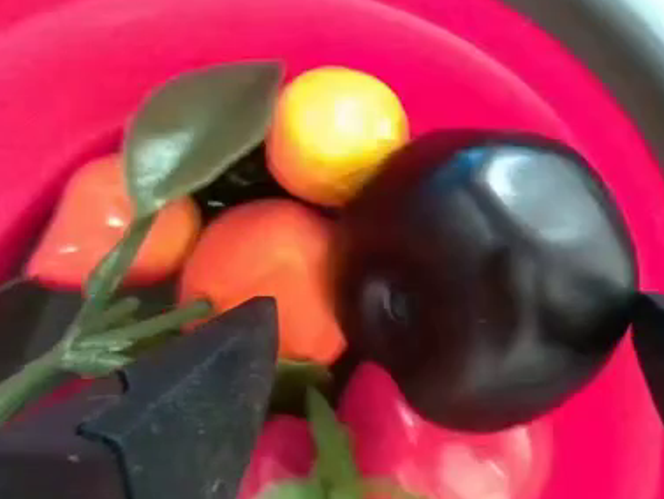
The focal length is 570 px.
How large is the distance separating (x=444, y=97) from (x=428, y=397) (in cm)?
7.3

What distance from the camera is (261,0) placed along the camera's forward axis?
12.1cm

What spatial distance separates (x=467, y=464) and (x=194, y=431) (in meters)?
0.068

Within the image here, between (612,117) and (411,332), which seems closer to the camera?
(411,332)

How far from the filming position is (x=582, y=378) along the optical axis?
0.096m

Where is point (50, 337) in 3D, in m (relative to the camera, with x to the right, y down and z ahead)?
(-0.066, 0.021, 0.148)

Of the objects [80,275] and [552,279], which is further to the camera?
[80,275]

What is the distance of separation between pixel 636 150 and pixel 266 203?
0.282 feet

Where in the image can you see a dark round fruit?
[492, 274]

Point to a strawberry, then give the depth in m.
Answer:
(437,461), 0.120 m

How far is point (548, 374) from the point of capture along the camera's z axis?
9.2 centimetres

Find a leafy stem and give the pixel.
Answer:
(120,267)

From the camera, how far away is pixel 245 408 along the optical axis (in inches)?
3.71

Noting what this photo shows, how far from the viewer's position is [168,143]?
108 mm

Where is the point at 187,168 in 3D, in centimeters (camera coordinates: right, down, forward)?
(-2.5, -1.5, 10.8)

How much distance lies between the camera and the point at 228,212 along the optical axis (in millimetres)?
136

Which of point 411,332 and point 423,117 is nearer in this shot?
point 411,332

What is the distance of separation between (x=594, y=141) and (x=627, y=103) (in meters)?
0.012

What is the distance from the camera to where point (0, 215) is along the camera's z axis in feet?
0.418

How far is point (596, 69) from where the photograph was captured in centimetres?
11.9
